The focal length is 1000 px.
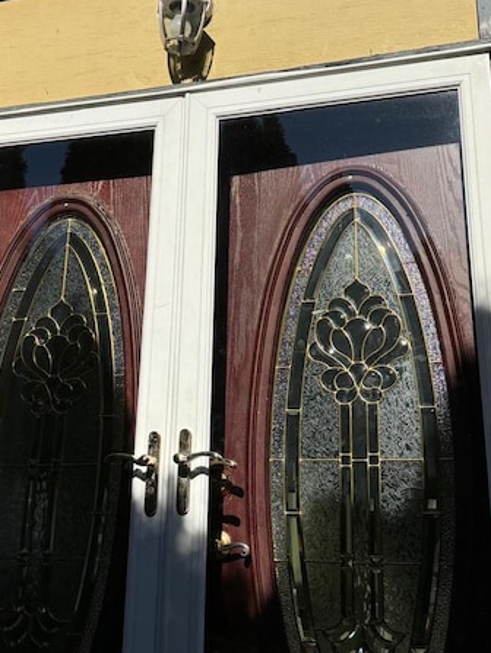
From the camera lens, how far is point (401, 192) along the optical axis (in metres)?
3.34

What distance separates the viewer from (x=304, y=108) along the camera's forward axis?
137 inches

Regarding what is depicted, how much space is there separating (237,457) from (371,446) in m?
0.43

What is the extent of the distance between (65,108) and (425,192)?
4.66 ft

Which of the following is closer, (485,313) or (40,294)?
(485,313)

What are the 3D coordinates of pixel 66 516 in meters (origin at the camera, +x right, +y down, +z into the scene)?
(-0.59, 0.62, 3.36)

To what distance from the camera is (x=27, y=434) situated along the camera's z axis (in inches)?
137

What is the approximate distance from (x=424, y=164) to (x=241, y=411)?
102 centimetres

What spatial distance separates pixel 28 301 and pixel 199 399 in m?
0.80

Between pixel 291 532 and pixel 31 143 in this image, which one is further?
pixel 31 143

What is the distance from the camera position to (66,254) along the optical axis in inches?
144

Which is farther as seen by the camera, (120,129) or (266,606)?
(120,129)

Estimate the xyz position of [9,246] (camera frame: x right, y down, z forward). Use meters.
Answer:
(-0.88, -0.30, 3.72)

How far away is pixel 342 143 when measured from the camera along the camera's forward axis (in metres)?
3.43

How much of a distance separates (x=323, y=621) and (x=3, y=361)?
143cm

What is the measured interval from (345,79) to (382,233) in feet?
1.89

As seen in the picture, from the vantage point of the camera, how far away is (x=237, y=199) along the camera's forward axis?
11.5 ft

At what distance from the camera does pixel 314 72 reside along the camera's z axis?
3.49m

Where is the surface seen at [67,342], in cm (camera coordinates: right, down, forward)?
(-63, 5, 355)

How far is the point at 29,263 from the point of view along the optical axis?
12.1 ft

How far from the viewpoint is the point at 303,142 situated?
3.48 meters
